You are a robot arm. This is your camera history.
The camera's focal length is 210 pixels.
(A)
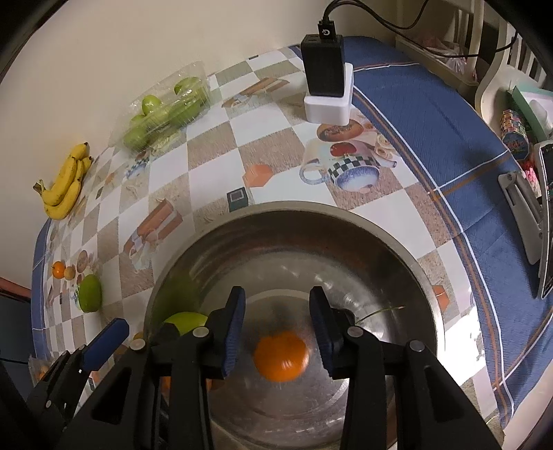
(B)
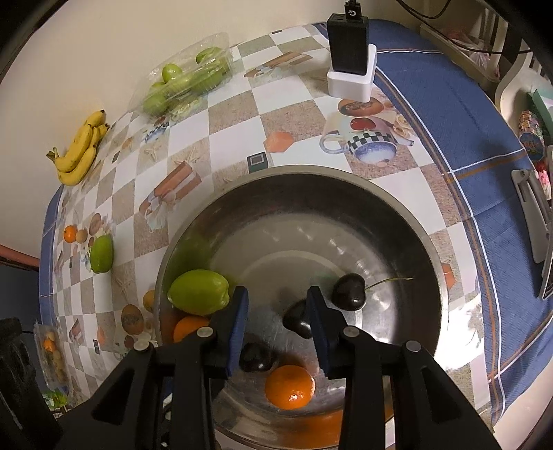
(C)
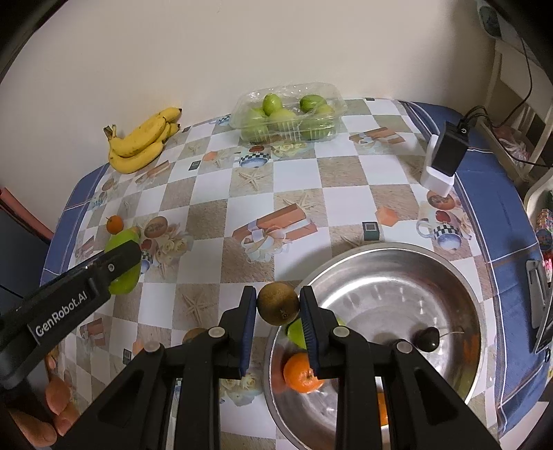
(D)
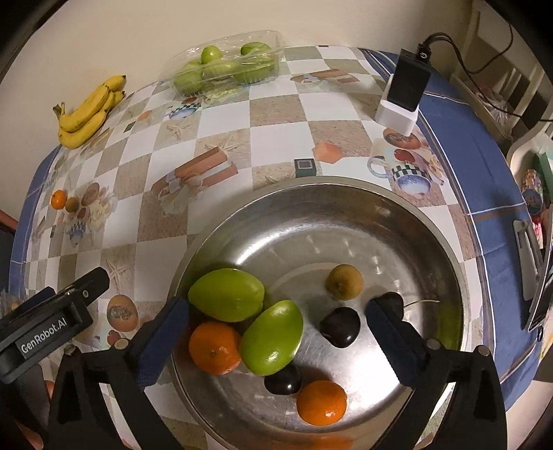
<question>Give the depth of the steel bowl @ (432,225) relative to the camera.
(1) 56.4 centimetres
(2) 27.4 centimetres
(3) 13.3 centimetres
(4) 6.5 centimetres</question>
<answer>3</answer>
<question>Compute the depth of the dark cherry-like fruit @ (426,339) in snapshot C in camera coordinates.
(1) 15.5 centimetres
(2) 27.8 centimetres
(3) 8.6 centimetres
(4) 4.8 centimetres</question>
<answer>1</answer>
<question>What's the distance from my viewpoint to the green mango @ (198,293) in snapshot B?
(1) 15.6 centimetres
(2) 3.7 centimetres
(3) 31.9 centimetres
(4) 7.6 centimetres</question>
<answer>1</answer>
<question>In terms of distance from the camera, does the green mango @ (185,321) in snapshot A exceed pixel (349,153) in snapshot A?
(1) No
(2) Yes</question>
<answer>1</answer>
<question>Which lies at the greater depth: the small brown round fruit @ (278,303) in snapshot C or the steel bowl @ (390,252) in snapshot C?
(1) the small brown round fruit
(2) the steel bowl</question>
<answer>2</answer>
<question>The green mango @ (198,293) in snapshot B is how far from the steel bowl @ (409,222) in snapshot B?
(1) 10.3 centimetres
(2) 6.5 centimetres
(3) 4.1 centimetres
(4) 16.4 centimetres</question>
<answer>4</answer>
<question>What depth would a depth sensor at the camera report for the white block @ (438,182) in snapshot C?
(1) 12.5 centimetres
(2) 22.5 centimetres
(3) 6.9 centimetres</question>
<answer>2</answer>
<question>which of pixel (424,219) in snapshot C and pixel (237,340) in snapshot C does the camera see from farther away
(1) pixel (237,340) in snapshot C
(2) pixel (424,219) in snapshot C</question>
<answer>2</answer>
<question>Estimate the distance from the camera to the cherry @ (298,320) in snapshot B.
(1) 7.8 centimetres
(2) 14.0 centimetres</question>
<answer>2</answer>
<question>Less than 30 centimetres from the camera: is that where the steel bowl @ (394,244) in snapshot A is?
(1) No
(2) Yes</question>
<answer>2</answer>
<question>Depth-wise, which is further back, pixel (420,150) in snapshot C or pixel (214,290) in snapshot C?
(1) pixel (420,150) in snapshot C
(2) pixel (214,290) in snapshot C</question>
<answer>1</answer>
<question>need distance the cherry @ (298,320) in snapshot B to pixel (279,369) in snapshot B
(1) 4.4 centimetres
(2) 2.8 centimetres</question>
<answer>1</answer>
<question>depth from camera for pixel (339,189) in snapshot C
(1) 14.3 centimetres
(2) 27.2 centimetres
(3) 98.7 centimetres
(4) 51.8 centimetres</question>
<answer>2</answer>
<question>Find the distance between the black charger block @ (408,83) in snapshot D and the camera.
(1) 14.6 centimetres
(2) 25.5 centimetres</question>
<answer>1</answer>
